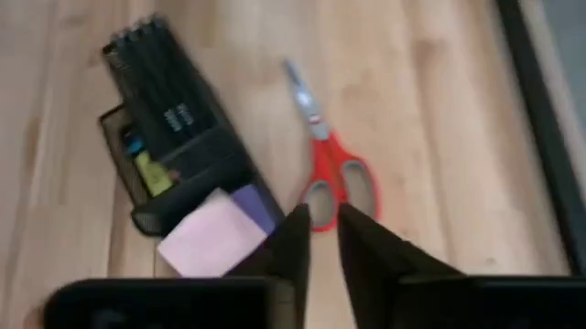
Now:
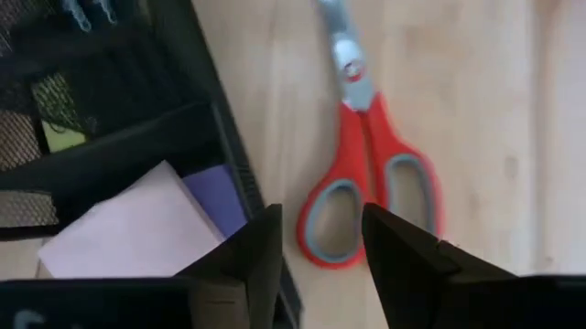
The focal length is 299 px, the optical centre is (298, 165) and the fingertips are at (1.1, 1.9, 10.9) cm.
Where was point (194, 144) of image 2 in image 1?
[232, 173]
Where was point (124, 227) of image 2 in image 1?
[203, 228]
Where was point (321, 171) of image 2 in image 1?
[306, 176]
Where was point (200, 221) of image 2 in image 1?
[243, 217]
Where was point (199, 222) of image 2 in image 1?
[242, 218]
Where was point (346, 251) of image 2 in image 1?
[325, 221]
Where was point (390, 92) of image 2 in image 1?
[339, 126]
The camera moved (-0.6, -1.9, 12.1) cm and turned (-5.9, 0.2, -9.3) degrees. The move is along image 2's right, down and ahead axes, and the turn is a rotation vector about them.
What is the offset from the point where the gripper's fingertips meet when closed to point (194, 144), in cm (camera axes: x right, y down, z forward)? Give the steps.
Same point in image 1: (232, 173)
Lens distortion: small
Corrected for the turn = (232, 173) rotated by (5.9, -0.2, 9.3) degrees = (233, 131)
Shift in x = 233 - 194 = 39 px
Pixels from centre = 233 - 298 = -65 px
Depth = (focal length · move right - pixels from centre · move ahead) / shift = (299 · (-0.6) - (-65) · 12.1) / 39 = (-179.4 - (-786.5)) / 39 = 607.1 / 39 = 15.6 cm
Right of the camera = (x - centre x) · depth / focal length = (194 - 298) · 15.6 / 299 = -5.4 cm
Down from the camera = (y - centre y) · depth / focal length = (144 - 165) · 15.6 / 299 = -1.1 cm
Offset = (right, down, depth) - fingertips = (-5.4, -1.1, 15.6) - (1.1, 1.9, 10.9) = (-6.5, -3.0, 4.7) cm
Is that point where the fingertips would close? no
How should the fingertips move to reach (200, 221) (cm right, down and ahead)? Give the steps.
Same point in image 1: (243, 217)
Lens distortion: small
Corrected for the turn = (243, 217) rotated by (5.9, -0.2, 9.3) degrees = (237, 176)
Shift in y = 176 - 221 = -45 px
Pixels from centre = 176 - 165 = 11 px
Depth = (focal length · move down - pixels from centre · move ahead) / shift = (299 · (-1.9) - 11 · 12.1) / (-45) = (-568.1 - 133.1) / (-45) = -701.2 / (-45) = 15.6 cm
Right of the camera = (x - centre x) · depth / focal length = (200 - 298) · 15.6 / 299 = -5.1 cm
Down from the camera = (y - centre y) · depth / focal length = (221 - 165) · 15.6 / 299 = 2.9 cm
Offset = (right, down, depth) - fingertips = (-5.1, 2.9, 15.6) - (1.1, 1.9, 10.9) = (-6.2, 1.0, 4.7) cm
Is that point where the fingertips would close? no
